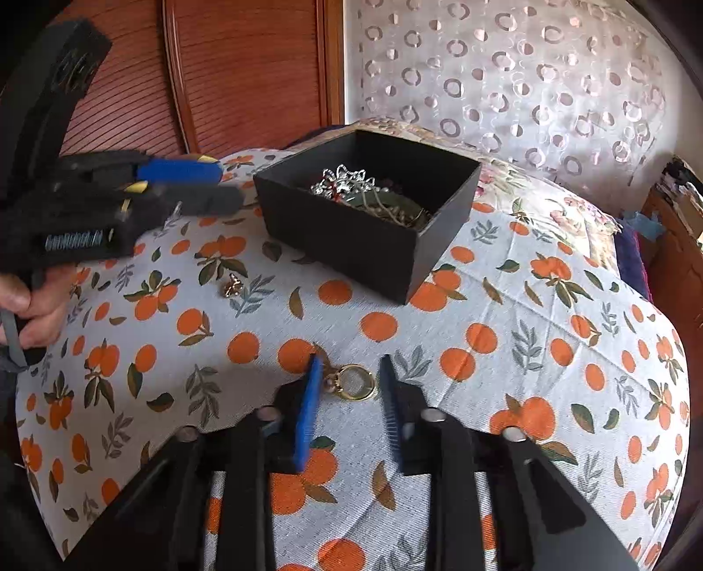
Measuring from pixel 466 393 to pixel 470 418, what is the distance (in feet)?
0.046

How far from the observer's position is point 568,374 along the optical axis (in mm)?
125

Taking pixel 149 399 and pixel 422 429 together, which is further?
pixel 149 399

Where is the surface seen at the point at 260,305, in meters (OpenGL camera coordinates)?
(-0.057, -0.006, -0.168)

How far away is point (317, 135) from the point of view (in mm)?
1047

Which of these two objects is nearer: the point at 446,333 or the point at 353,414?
the point at 353,414

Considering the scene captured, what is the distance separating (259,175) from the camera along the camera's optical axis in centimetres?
17.0

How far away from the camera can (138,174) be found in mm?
118

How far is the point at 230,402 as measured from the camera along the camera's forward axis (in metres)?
0.126

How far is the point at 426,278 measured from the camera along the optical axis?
17.8 cm

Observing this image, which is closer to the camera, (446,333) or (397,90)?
(446,333)

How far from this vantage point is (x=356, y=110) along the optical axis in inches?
73.74

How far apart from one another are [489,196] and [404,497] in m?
0.927

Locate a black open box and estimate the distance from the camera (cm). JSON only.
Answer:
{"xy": [352, 239], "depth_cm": 14.9}

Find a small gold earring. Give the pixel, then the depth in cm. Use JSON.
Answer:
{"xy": [232, 286], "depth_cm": 17.2}

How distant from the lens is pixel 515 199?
78.0 centimetres

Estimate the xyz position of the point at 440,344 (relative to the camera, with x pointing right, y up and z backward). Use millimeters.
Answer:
(51, -27, -146)

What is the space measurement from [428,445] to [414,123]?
2.207 meters

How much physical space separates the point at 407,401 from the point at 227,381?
100 millimetres
